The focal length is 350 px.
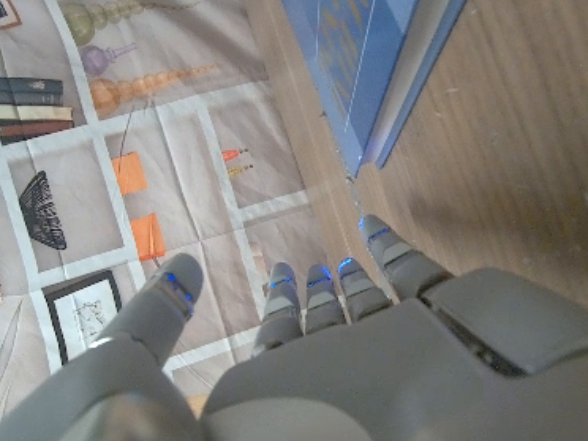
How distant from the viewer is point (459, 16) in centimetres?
12.6

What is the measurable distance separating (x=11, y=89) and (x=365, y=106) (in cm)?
61.4

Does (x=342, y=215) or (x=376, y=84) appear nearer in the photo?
(x=376, y=84)

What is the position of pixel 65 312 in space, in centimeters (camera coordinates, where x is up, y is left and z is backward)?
(-12.4, 33.0, -52.6)

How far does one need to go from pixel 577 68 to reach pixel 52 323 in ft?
2.06

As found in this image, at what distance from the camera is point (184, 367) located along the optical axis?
1.729ft

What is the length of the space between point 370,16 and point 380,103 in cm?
3.2

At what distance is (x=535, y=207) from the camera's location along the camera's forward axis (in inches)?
4.66

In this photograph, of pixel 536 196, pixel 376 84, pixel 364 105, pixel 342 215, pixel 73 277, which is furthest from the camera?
pixel 73 277

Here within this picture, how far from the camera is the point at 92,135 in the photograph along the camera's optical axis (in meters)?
0.56

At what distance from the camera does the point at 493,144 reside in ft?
0.42

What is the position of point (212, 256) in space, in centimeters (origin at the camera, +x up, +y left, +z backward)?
(-5.3, 12.4, -55.2)

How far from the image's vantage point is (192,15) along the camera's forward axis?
60.3cm

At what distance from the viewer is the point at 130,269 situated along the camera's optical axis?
1.772 feet

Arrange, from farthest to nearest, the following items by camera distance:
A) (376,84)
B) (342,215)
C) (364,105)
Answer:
(342,215) > (364,105) > (376,84)

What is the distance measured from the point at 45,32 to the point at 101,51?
90 millimetres

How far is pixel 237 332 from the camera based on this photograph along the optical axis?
0.54 meters

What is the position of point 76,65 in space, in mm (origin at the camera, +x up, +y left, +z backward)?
(219, 334, -577)

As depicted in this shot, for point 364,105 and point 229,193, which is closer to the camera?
point 364,105

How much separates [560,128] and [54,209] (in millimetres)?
618

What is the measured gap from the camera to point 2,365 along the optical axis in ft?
1.68

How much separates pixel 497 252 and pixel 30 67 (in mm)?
685

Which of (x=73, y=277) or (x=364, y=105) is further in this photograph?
(x=73, y=277)
